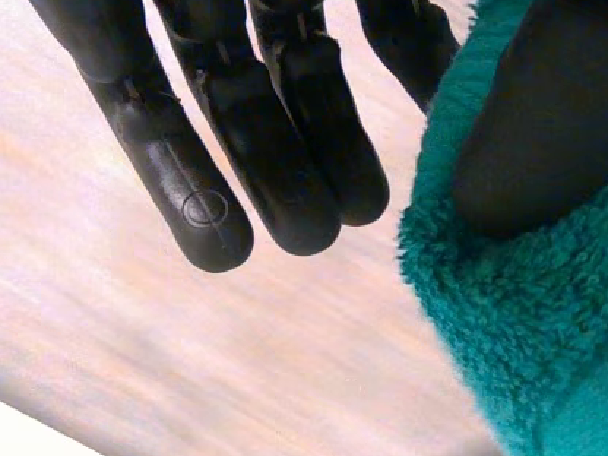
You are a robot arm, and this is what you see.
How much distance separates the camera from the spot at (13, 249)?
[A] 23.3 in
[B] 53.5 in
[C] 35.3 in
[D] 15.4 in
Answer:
A
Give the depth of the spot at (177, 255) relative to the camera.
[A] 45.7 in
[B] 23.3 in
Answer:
B
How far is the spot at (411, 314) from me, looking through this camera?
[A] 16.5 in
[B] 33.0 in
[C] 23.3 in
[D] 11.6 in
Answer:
C
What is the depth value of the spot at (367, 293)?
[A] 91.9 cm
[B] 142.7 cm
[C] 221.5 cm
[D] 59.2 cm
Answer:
D
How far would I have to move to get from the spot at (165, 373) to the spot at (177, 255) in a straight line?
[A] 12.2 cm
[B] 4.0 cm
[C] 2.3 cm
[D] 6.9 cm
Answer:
A
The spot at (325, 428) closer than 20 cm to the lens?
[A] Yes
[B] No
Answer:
B
